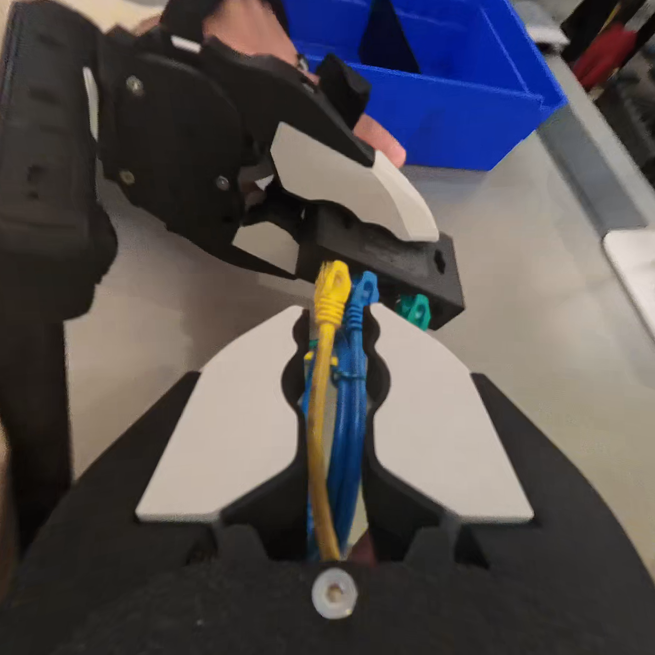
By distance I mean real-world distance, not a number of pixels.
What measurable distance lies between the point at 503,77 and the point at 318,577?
55.0 cm

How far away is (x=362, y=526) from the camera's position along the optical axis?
248 millimetres

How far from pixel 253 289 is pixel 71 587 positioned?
26.1 cm

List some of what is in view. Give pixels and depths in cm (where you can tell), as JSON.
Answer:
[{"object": "cords", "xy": [339, 397]}, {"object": "switch", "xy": [379, 259], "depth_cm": 16.9}]

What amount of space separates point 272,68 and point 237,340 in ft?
0.327

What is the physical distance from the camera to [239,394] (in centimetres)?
8.7

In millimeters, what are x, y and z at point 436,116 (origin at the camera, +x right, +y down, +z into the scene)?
(105, -202, 359)

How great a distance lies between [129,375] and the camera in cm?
25.2

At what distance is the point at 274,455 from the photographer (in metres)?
0.072

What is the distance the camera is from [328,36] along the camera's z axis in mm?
462

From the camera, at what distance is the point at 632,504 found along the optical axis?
0.312m

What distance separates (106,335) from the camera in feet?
0.851

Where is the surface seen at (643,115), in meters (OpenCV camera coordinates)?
(2.031, -1.351, 2.357)

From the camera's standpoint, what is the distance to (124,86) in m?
0.140

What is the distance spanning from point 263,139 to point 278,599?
153 millimetres
